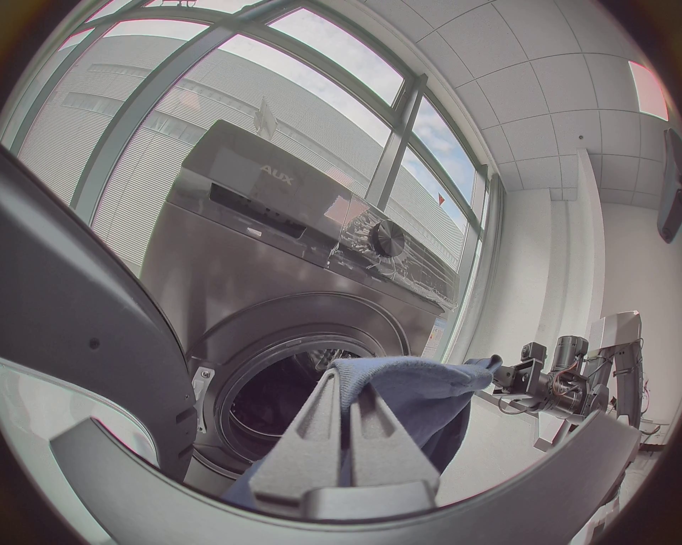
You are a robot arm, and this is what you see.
<question>Which object lies further away from the lens, the spot at pixel (412,161) or the spot at pixel (235,179)?</question>
<answer>The spot at pixel (412,161).</answer>
<question>Is the spot at pixel (432,230) nearer the camera than the spot at pixel (192,161) is?</question>
<answer>No.</answer>
<question>Looking at this photo, is the spot at pixel (281,417) or the spot at pixel (190,181) farther from where the picture was taken?</question>
<answer>The spot at pixel (281,417).</answer>
<question>what is distance of the spot at pixel (499,322) to the camera</question>
<answer>Approximately 1763 mm.</answer>
<question>What distance is there between the spot at pixel (281,417) and the spot at pixel (432,230)?</question>
<answer>Approximately 1732 mm.</answer>
<question>Could you tell me how far apart the spot at pixel (412,161) and the spot at pixel (235,179) really are?</question>
<answer>Approximately 1586 mm.</answer>
<question>Estimate the distance that separates the spot at pixel (190,181) and the spot at pixel (499,322).</question>
<answer>Approximately 2760 mm.</answer>
